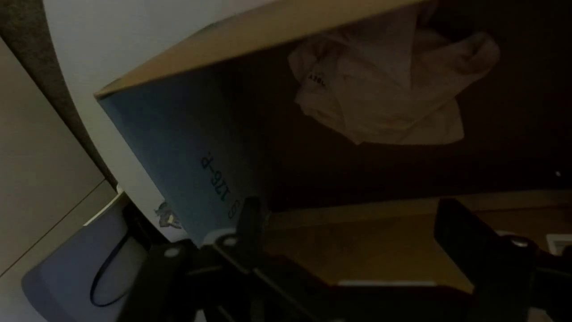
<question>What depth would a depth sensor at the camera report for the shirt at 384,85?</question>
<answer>About 42.7 cm.</answer>
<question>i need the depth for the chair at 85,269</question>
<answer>About 93.9 cm.</answer>
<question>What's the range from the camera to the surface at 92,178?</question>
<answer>About 184.8 cm.</answer>
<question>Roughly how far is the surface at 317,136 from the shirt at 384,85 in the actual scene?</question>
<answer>About 14.7 cm.</answer>
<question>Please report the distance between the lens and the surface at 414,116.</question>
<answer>About 44.4 cm.</answer>
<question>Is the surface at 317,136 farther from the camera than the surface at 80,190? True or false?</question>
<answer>False.</answer>
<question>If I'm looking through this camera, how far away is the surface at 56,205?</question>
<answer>About 164.5 cm.</answer>
